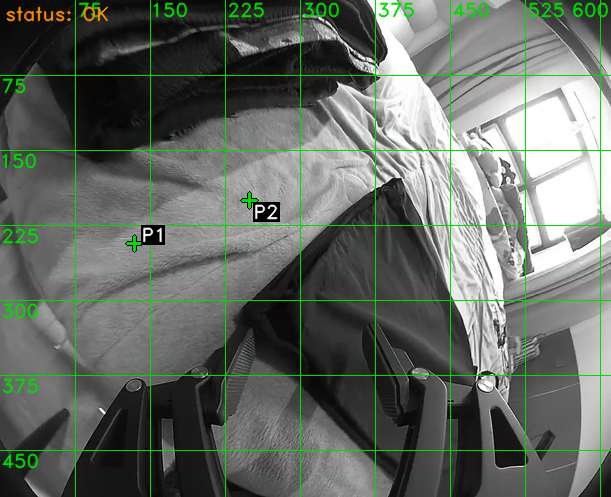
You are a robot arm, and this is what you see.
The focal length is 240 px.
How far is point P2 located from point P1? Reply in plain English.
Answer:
My estimate is 0.075 meters.
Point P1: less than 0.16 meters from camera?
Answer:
yes
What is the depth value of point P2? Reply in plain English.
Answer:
0.139 meters or so.
